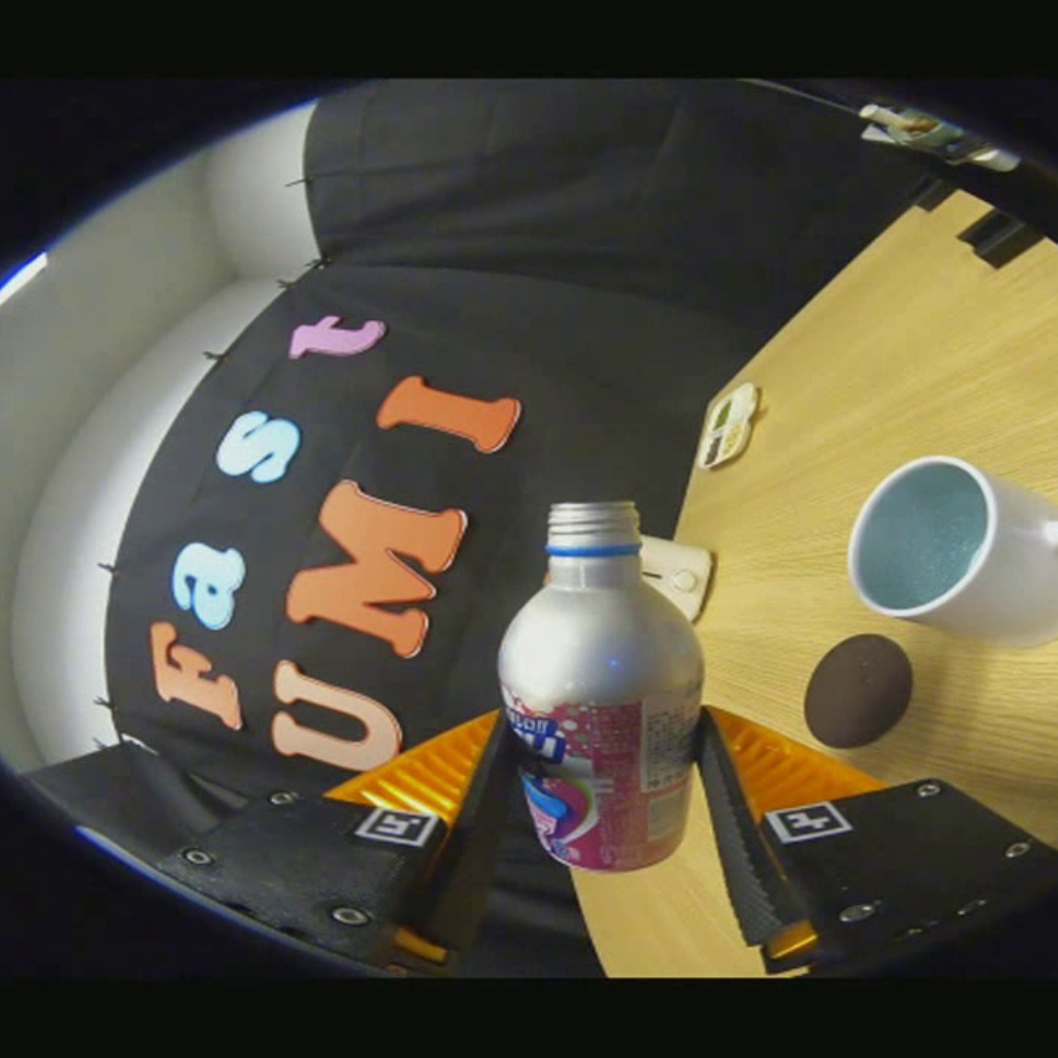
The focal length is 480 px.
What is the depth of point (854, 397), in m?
0.296
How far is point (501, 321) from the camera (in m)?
0.808
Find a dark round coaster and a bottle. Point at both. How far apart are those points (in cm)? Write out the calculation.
Dark round coaster: pixel (861, 710), depth ≈ 20.3 cm
Bottle: pixel (600, 651), depth ≈ 11.5 cm
Difference in the image plane ≈ 15.1 cm
Depth difference = 20.3 - 11.5 = 8.8 cm
Distance = sqrt(difference in the image plane^2 + depth difference^2) = sqrt(15.1^2 + 8.8^2) = 17.5 cm
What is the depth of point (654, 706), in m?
0.115
